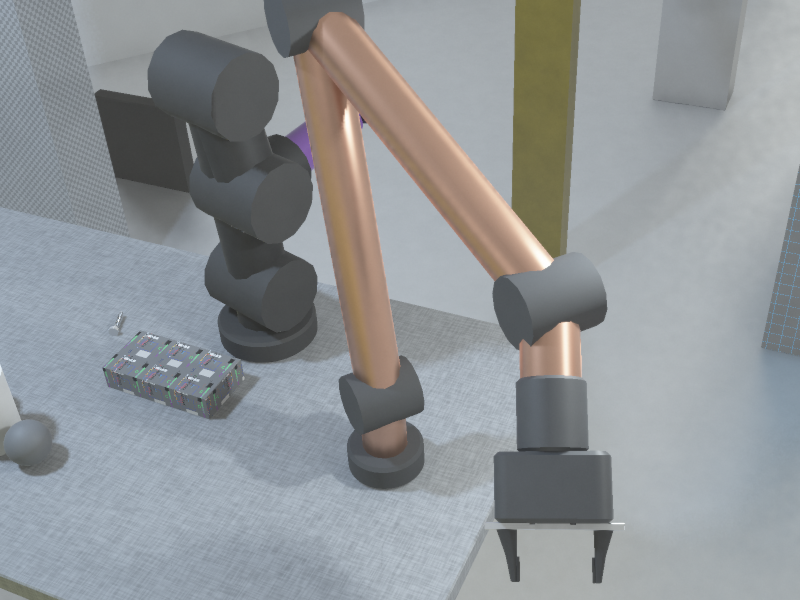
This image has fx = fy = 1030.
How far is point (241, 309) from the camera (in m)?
1.385
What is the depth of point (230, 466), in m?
1.265
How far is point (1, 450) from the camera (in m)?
1.296
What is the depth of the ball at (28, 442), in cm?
125.4
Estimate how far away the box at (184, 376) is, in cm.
142.0
